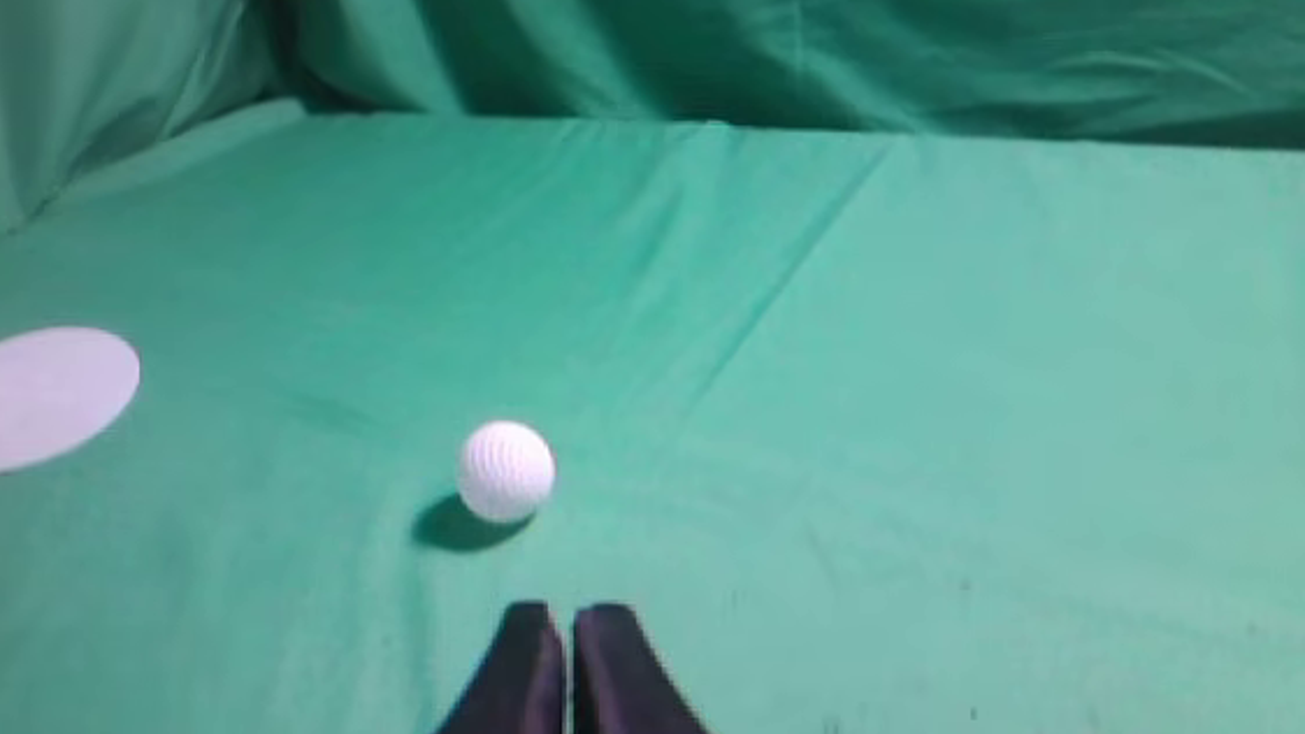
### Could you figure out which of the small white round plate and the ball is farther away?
small white round plate

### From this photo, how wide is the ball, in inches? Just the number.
1.5

